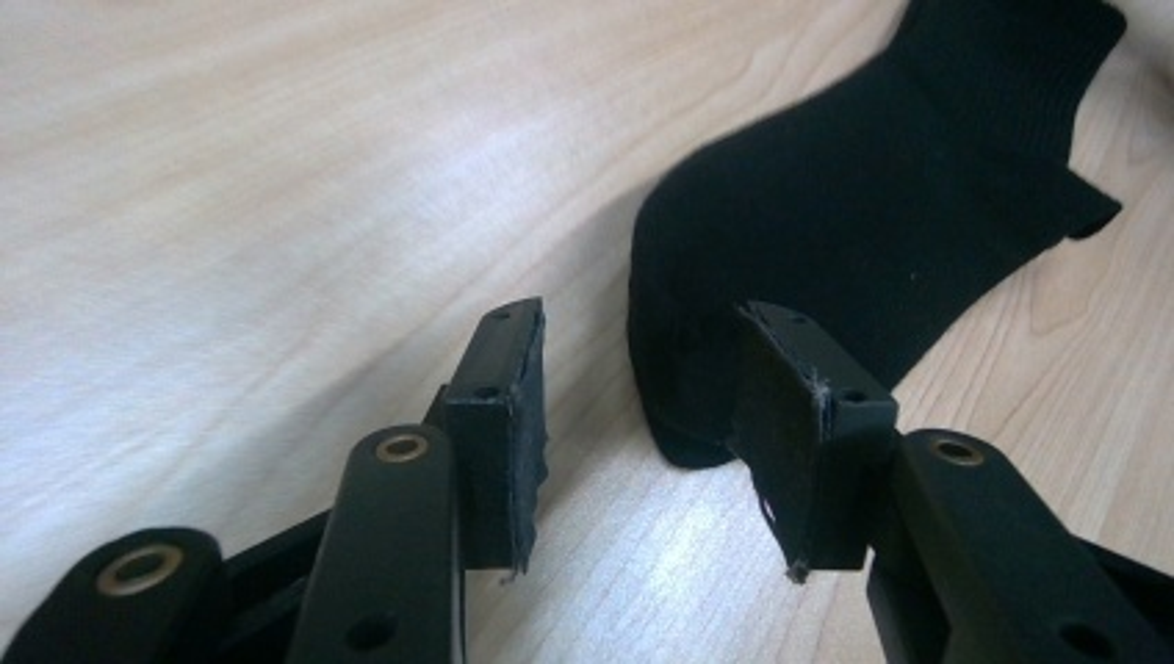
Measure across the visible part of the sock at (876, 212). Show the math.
True size ~ 8.4 cm
Edge pixels: (800, 103), (952, 320)
Apparent size = sqrt((952 - 800)**2 + (320 - 103)**2) = 265 px
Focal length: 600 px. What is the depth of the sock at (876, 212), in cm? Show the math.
Depth = focal length * true size / apparent size = 600 * 8.4 / 265 = 19.0 cm
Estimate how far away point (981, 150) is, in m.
0.21
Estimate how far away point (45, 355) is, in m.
0.11
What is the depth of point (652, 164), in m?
0.17
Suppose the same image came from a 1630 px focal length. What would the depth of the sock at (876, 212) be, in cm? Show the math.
Depth = focal length * true size / apparent size = 1630 * 8.4 / 265 = 51.7 cm
